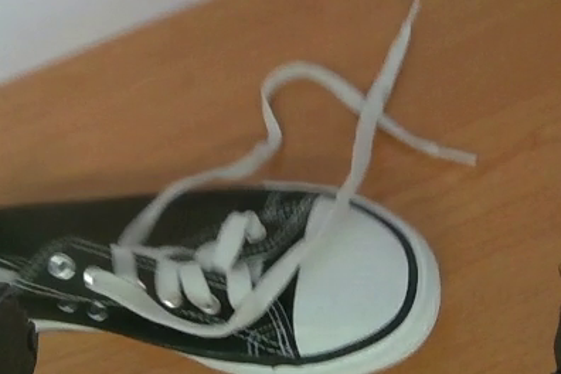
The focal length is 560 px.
[request] What distance is the shoe from the robot's fingertips in millimeters?
[reply] 134 mm
